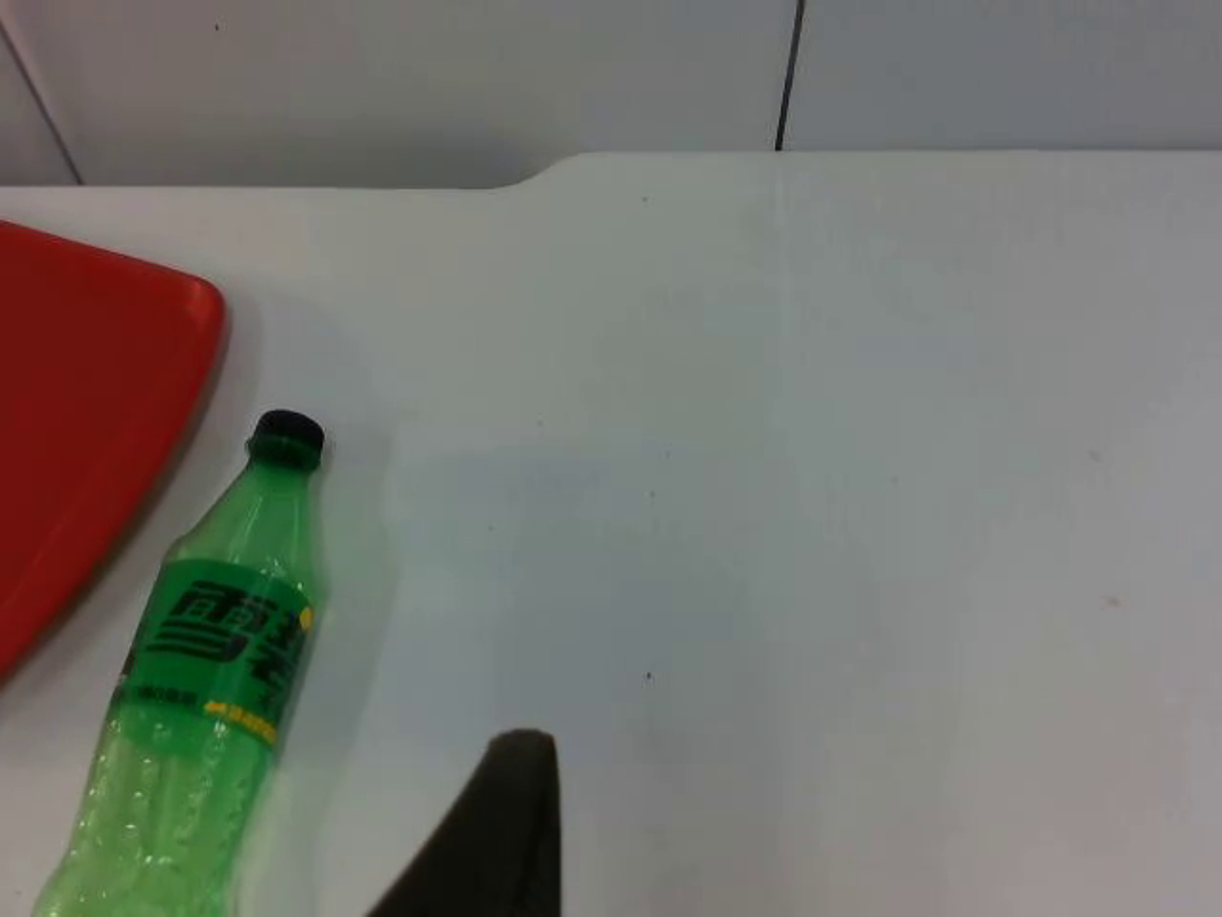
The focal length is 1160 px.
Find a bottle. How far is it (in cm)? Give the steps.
Pixel: (199, 669)
Endpoints: (128, 650), (291, 710)
Span in pixels = √((291 - 128)² + (710 - 650)²) = 174 px
True span ≈ 6.4 cm
Distance from the camera = focal length · true span / span in pixels = 1160 · 6.4 / 174 = 42.7 cm
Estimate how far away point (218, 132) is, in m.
0.644
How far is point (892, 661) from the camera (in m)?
0.488
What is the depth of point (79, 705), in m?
0.481
